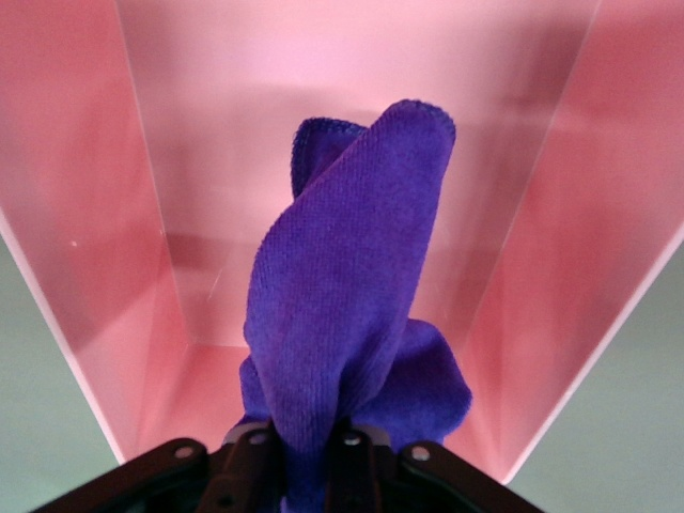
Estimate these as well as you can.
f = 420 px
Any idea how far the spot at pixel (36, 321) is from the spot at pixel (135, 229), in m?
The spot at pixel (36, 321) and the spot at pixel (135, 229) sit about 0.155 meters from each other.
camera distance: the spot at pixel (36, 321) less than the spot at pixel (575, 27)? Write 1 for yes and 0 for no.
0
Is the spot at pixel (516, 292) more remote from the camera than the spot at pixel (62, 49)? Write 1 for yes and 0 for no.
1
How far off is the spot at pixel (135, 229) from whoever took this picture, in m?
Measured from the camera, the spot at pixel (135, 229) is 0.229 meters away.
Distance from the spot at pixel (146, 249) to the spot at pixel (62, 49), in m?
The distance of the spot at pixel (62, 49) from the spot at pixel (146, 249) is about 0.115 meters.
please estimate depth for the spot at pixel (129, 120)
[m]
Seen from the camera, the spot at pixel (129, 120) lies at a depth of 0.208 meters.
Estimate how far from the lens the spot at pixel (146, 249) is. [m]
The estimated depth of the spot at pixel (146, 249) from the camera is 0.244 meters.
